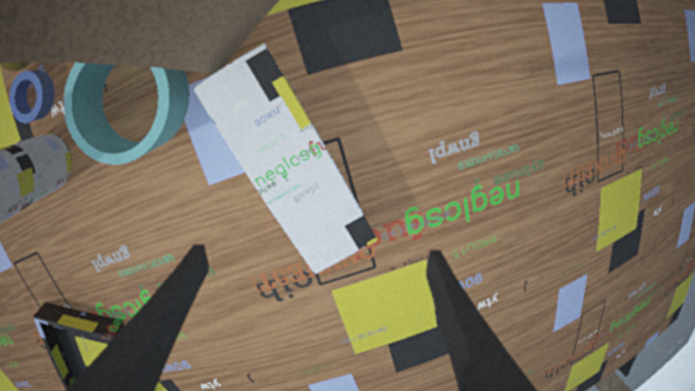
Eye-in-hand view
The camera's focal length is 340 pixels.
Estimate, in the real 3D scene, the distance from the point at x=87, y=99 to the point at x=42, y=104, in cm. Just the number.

6

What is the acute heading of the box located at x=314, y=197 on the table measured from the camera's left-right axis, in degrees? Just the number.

62

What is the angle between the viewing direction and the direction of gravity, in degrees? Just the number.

21

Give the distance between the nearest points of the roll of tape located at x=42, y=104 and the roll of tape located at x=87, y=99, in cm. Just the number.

5

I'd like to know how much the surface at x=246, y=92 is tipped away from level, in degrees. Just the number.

0

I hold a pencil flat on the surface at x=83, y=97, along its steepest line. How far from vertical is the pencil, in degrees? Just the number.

0

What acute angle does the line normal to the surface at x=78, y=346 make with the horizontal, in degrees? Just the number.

90

